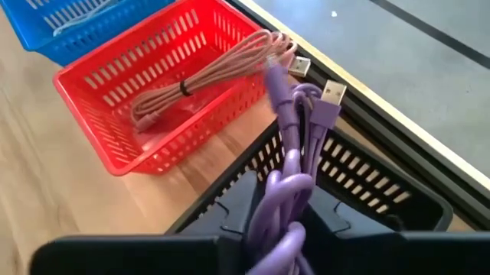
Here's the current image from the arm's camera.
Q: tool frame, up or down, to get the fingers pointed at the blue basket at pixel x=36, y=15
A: up
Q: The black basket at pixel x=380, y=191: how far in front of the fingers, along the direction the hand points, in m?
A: 0.045 m
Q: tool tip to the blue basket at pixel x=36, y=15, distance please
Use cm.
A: 33.2 cm
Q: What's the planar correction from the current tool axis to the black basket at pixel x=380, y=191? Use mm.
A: 76 mm to the right and 35 mm down
